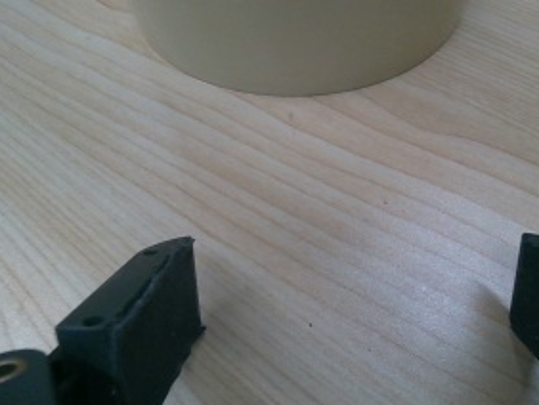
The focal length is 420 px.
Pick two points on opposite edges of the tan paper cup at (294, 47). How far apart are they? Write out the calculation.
True size ≈ 10.0 cm
Edge pixels: (153, 47), (438, 47)
Size in pixels = 438 - 153 = 285 px
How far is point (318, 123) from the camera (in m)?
0.13
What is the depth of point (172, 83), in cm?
14.1
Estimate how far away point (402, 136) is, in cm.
13.0
